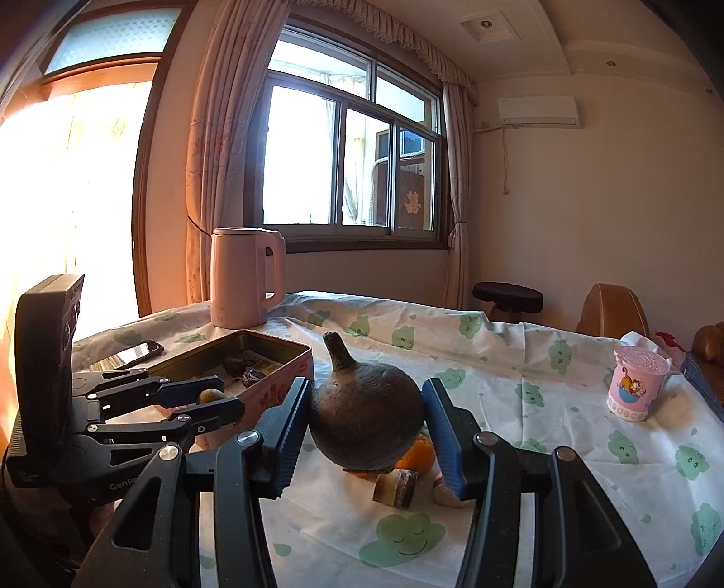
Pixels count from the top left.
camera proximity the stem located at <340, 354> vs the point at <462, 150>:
The stem located at <340, 354>.
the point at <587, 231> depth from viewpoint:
1.687 metres.
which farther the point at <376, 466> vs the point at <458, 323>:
The point at <458, 323>.
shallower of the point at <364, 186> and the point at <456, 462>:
The point at <456, 462>.
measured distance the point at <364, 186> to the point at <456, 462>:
1.951 metres.
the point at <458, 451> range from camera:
0.070 metres.
